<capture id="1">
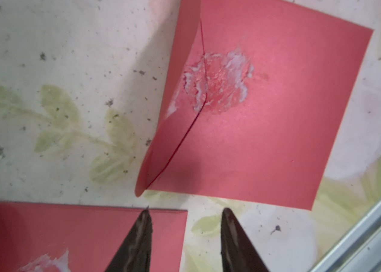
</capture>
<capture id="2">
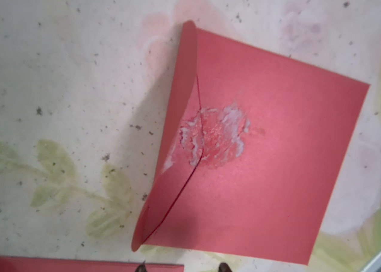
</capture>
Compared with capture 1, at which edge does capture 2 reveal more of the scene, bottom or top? top
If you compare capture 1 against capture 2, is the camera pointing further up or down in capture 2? up
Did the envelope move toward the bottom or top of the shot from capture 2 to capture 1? top
